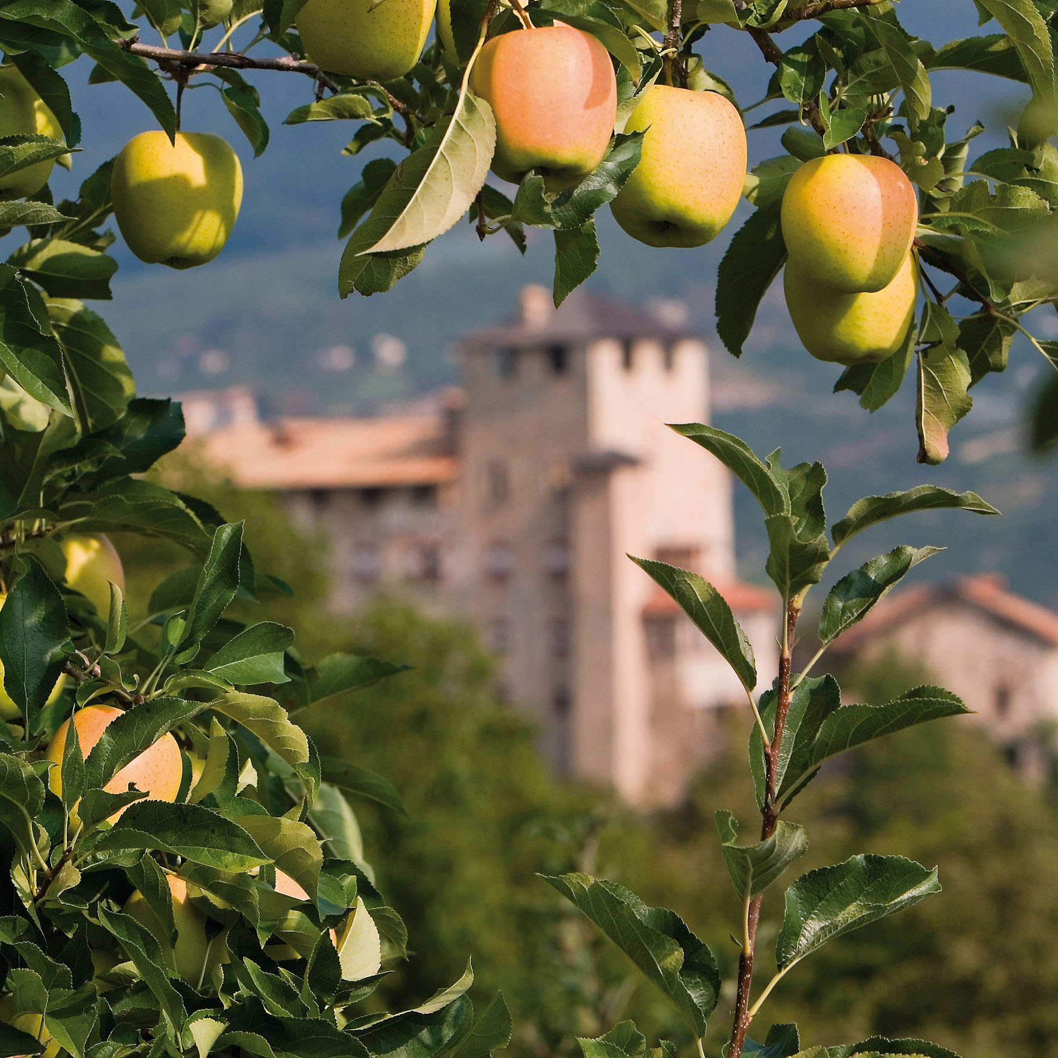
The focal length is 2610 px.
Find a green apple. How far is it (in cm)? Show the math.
Location: (682, 167)
Opposite edges: (665, 244), (700, 91)
Size in pixels = √((700 − 665)² + (244 − 91)²) = 157 px
Actual size ≈ 7.5 cm
Distance from the camera = focal length × actual size / size in pixels = 2610 × 7.5 / 157 = 124.7 cm
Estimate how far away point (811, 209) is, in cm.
125.7
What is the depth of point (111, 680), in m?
1.27
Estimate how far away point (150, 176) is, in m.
1.30
